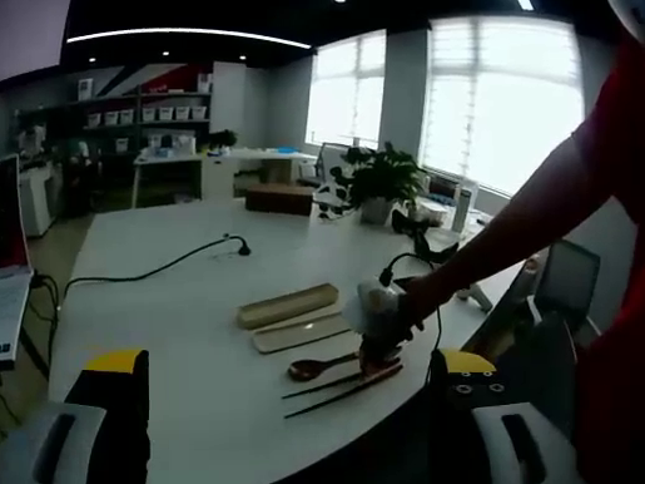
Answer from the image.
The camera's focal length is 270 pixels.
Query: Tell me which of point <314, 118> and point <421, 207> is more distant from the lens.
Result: point <314, 118>
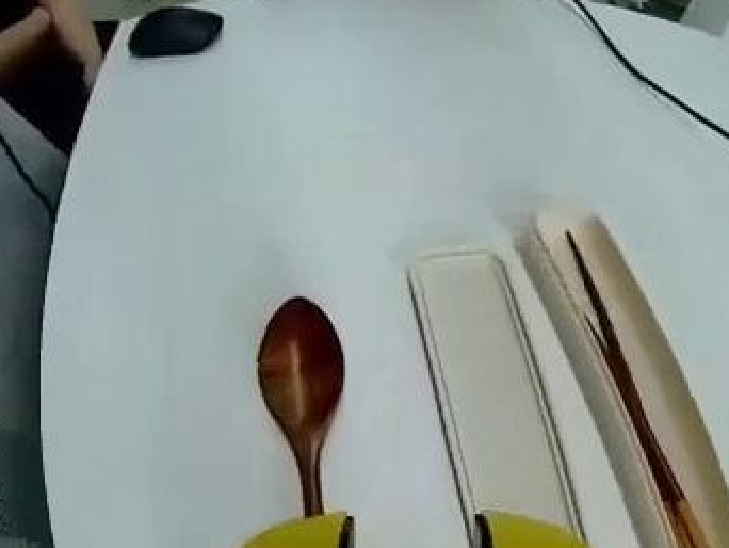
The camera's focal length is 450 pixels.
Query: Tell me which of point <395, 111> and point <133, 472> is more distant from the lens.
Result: point <395, 111>
